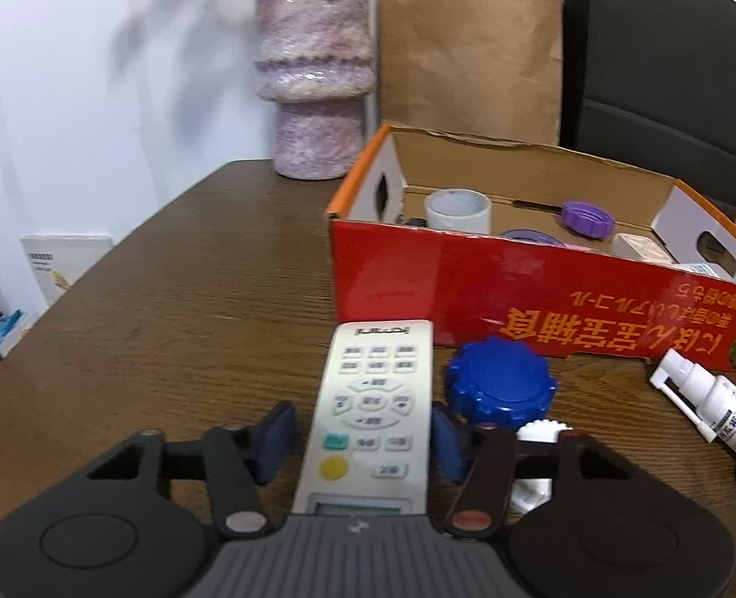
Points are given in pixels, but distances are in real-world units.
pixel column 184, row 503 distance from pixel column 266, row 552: 4.3 inches
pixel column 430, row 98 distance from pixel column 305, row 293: 11.2 inches
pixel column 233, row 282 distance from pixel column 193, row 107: 16.2 inches
